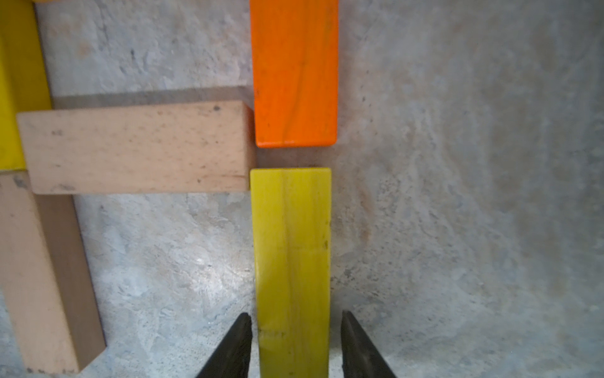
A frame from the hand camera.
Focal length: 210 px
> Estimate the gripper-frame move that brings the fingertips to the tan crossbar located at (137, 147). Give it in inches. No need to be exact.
2 in left; 3 in up; 1 in forward.
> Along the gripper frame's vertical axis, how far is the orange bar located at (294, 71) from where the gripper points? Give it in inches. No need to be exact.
4 in up.
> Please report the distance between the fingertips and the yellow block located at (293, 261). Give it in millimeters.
33 mm.
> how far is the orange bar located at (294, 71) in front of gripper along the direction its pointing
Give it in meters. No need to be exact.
0.02 m.
